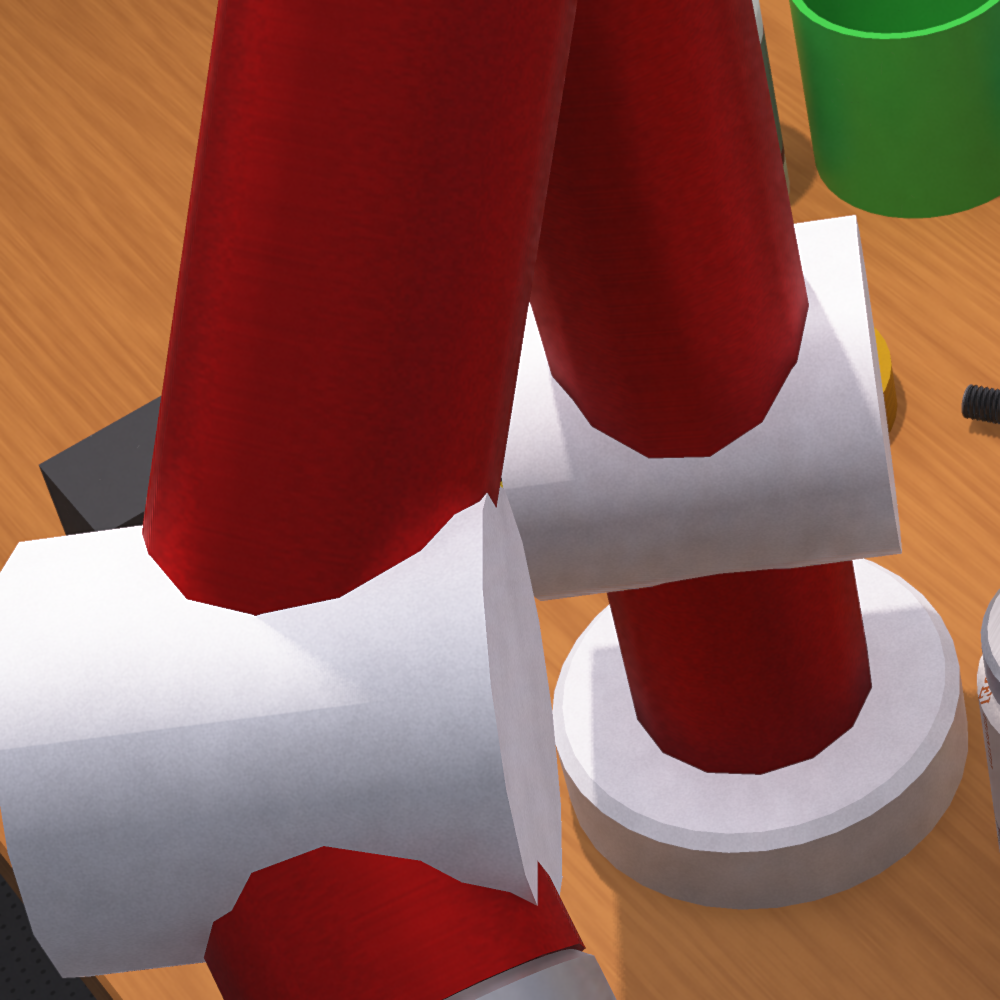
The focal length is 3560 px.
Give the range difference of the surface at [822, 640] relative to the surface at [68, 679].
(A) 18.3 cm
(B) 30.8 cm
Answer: B
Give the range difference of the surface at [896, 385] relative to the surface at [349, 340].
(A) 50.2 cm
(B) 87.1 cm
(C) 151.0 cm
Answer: A
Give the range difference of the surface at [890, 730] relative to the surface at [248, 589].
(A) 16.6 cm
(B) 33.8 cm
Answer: B
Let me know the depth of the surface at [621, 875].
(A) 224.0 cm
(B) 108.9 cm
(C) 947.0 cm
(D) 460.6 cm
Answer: B
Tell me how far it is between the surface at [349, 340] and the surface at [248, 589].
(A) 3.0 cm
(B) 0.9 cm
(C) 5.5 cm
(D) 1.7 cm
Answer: C
